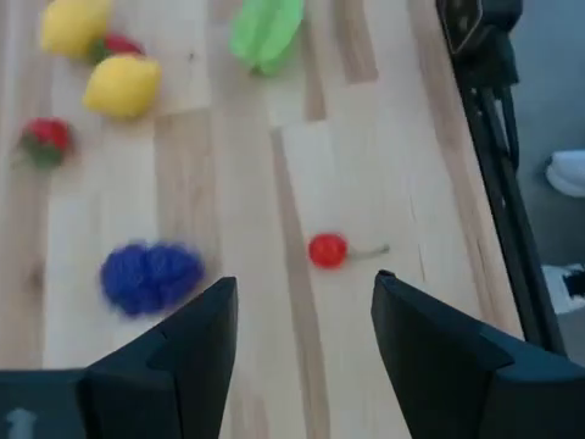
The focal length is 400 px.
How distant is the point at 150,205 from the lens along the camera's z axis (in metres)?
0.288

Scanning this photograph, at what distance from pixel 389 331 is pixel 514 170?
0.236 meters

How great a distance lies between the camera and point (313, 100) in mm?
303

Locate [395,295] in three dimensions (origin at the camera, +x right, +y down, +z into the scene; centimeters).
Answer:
(2.3, 1.7, 9.1)

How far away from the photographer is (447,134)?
291 millimetres

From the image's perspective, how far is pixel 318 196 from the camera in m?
0.283

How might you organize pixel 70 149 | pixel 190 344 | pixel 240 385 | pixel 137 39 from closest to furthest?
pixel 190 344 → pixel 240 385 → pixel 70 149 → pixel 137 39

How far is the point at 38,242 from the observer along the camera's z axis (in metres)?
0.285

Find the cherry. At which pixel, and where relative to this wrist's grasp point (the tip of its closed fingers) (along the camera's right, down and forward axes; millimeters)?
[327, 249], offset (19, -1, 144)

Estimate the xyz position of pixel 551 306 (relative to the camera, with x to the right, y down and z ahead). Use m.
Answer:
(0.163, 0.055, 0.258)

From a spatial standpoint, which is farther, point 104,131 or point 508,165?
point 104,131

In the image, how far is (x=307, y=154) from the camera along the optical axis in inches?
11.49

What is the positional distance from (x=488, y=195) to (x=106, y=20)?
1.049 ft

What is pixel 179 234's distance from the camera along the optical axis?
0.923 ft

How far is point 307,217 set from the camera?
28.0cm

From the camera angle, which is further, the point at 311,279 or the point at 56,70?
the point at 56,70

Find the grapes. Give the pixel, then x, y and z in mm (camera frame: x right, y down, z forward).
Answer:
[151,274], at (-86, 34, 235)

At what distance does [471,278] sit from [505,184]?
0.070 m

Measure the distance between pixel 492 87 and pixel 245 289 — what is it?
0.218 meters
